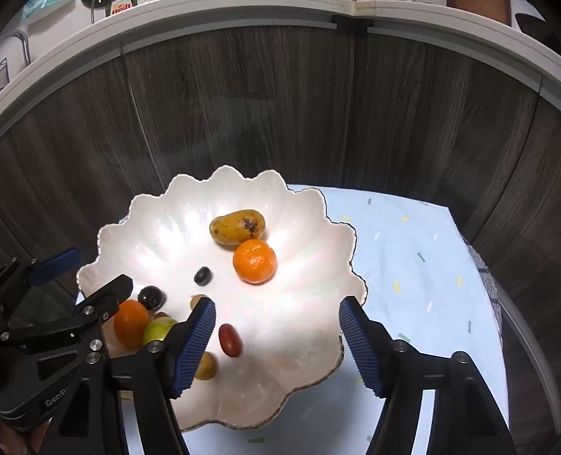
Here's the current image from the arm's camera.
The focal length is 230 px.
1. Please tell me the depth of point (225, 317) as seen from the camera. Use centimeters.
Point (225, 317) sits about 21.5 centimeters away.
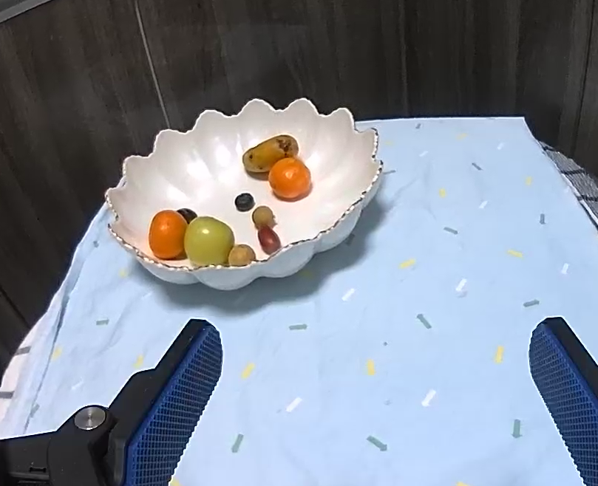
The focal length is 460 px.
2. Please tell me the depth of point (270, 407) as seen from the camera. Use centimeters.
Point (270, 407) sits about 31.9 centimeters away.
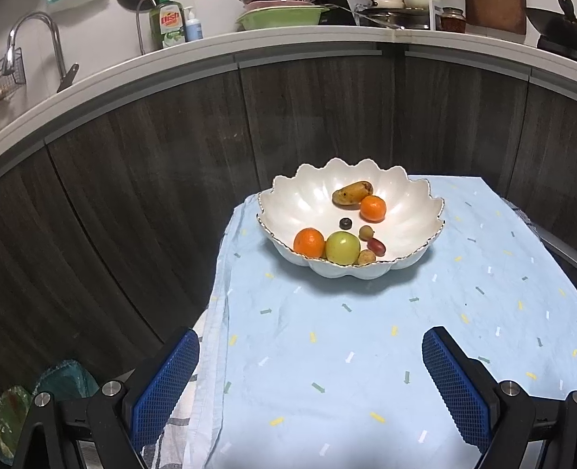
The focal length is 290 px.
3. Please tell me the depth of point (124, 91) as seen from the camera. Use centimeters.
Point (124, 91) sits about 39.5 centimeters away.
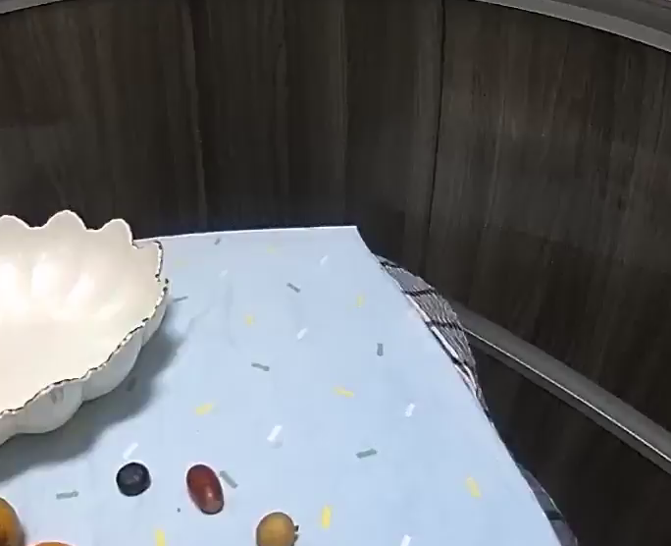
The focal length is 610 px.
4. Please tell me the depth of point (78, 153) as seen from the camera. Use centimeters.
Point (78, 153) sits about 70.1 centimeters away.
